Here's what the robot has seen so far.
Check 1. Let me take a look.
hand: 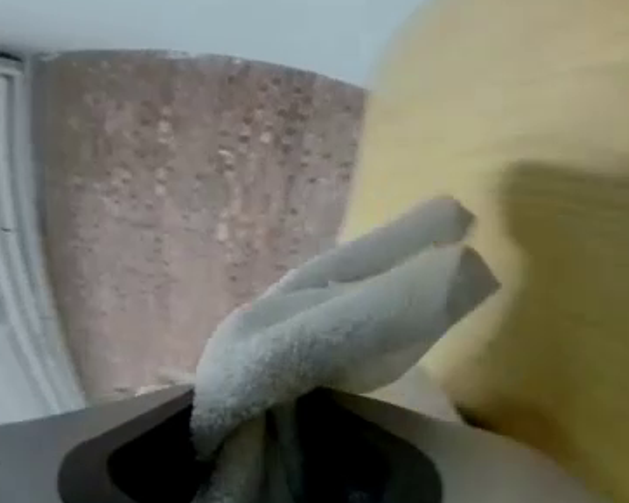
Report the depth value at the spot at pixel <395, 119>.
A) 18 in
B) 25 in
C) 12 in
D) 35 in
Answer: C) 12 in
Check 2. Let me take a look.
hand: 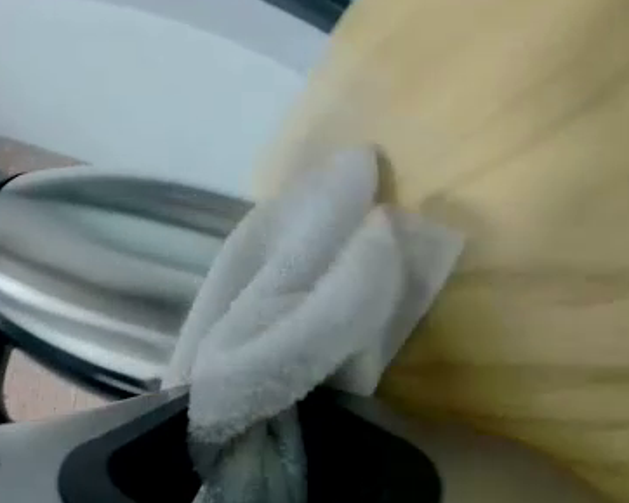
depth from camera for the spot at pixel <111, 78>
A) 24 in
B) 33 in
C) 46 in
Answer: A) 24 in
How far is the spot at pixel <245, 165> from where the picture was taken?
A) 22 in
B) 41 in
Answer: B) 41 in
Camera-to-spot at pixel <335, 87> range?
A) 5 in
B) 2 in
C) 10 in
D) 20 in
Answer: C) 10 in
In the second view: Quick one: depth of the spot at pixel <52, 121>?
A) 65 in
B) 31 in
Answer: B) 31 in
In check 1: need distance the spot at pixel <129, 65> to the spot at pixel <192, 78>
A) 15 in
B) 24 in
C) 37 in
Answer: A) 15 in
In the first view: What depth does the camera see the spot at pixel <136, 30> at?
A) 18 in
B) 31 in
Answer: B) 31 in
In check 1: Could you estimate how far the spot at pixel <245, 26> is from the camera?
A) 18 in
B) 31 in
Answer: B) 31 in
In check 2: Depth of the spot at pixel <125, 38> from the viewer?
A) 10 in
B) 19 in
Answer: B) 19 in
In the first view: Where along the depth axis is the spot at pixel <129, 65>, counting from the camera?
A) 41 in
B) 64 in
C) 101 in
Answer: A) 41 in
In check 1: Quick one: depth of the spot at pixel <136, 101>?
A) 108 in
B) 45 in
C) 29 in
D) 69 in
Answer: B) 45 in
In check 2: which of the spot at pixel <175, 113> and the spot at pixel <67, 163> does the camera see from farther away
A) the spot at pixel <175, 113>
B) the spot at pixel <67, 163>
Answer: B) the spot at pixel <67, 163>
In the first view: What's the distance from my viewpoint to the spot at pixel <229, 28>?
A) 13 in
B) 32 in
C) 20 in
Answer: B) 32 in
